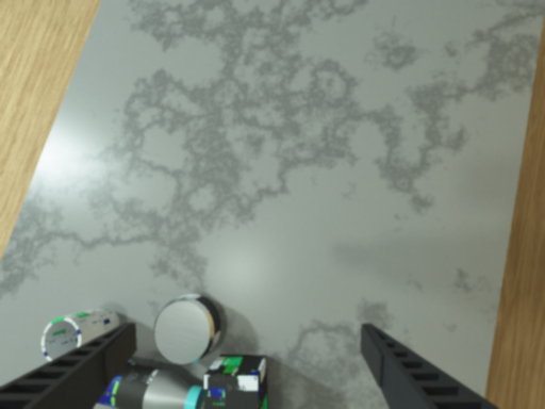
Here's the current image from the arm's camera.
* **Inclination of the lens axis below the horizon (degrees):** 78
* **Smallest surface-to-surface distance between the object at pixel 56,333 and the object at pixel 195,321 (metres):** 0.069
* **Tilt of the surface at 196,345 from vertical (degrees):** 90
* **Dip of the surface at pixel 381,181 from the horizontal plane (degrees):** 0
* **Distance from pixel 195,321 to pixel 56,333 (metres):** 0.181
